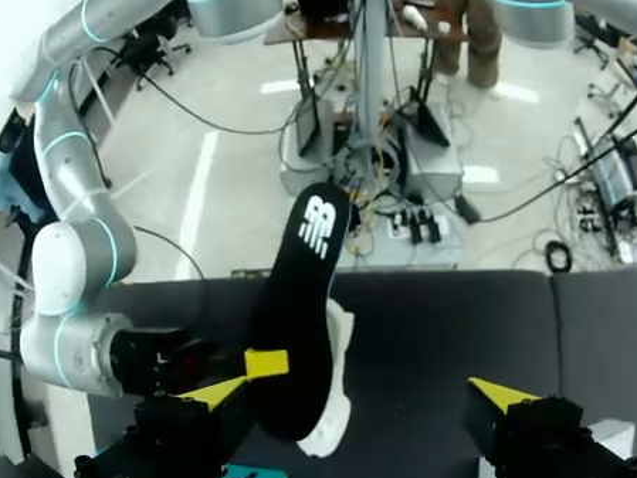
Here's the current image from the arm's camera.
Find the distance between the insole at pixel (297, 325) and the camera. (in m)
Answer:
about 0.266m
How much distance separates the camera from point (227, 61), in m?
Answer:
about 2.204m
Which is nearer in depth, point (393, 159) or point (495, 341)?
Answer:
point (495, 341)
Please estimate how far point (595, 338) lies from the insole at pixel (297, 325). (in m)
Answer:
about 0.686m
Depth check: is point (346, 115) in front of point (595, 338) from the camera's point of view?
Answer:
no
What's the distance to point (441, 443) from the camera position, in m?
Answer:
about 0.435m
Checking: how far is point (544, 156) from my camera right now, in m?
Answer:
about 1.458m
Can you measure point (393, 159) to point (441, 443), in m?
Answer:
about 1.109m
